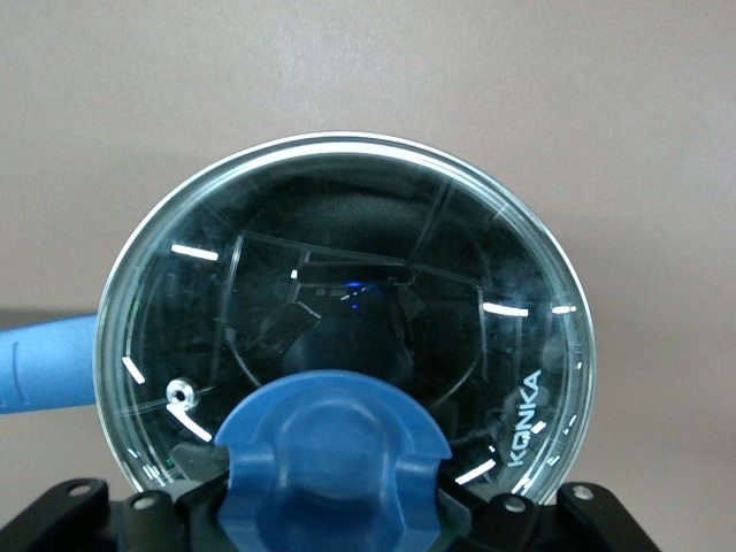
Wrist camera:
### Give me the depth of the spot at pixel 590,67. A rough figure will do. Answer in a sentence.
It's roughly 0.22 meters from the lens.

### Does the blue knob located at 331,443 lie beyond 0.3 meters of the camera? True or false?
false

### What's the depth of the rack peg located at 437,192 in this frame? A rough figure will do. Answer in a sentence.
I can't see the rack peg here.

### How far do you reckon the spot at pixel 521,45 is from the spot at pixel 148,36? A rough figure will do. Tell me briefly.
roughly 0.18 meters

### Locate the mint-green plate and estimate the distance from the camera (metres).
I can't tell, because I don't see any mint-green plate.

